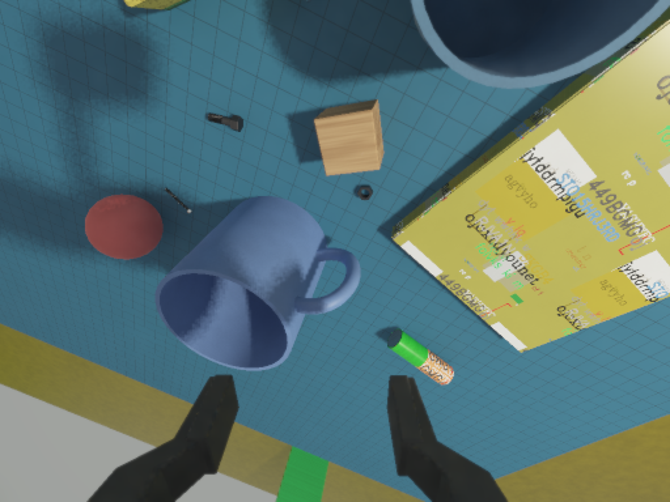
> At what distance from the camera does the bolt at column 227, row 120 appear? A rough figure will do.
~209 mm.
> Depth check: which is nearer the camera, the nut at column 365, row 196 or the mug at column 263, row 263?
The mug.
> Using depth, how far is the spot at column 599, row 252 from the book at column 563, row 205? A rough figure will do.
~45 mm.
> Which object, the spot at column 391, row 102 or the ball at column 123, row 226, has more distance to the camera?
The ball at column 123, row 226.
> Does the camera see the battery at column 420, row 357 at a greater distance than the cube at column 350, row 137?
Yes.
